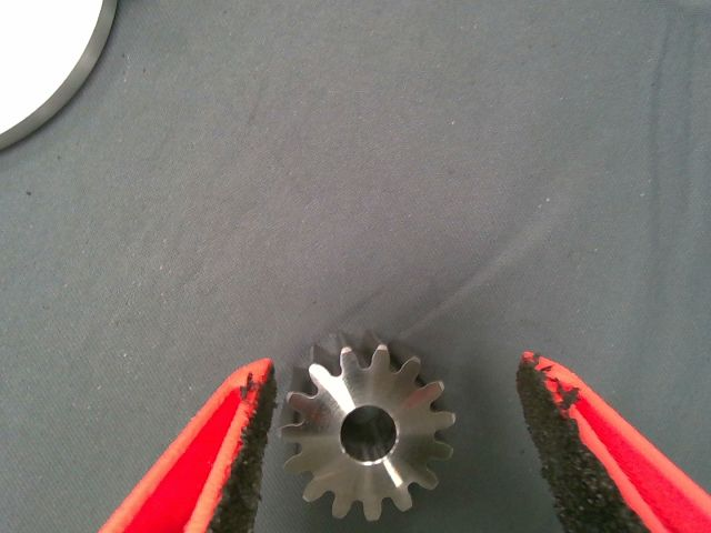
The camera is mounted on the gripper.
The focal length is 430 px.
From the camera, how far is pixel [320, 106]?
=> About 0.146 metres
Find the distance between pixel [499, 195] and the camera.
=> About 0.147 metres
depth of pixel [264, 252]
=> About 0.142 metres
